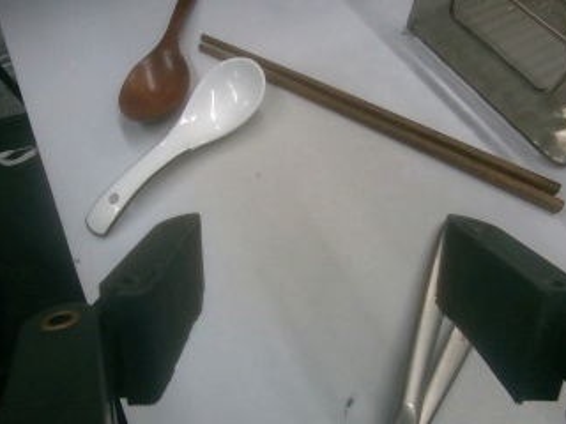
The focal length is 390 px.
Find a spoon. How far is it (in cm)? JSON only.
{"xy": [227, 94], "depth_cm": 23.3}
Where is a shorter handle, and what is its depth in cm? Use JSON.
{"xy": [108, 207], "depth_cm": 20.3}
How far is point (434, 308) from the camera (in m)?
0.190
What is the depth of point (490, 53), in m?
0.230
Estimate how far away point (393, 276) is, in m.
0.199
